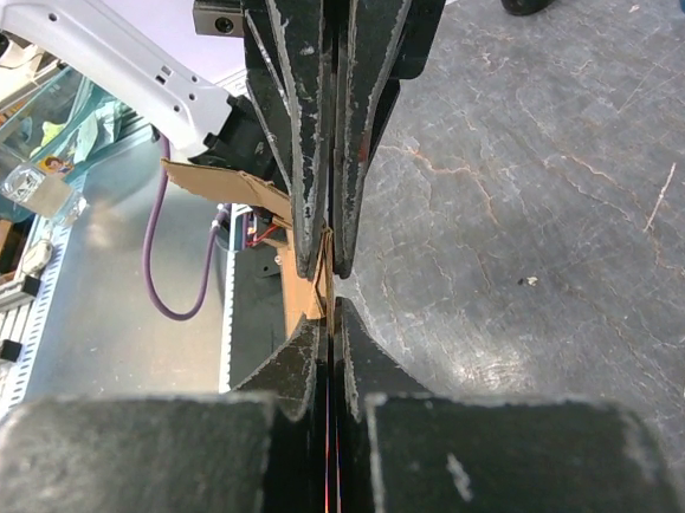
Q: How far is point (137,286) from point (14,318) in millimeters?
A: 269
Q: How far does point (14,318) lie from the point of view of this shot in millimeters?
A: 725
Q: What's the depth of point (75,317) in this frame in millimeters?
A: 657
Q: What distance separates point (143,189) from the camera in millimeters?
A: 730
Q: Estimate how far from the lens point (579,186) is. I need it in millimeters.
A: 415
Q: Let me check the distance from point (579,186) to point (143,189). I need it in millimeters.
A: 617
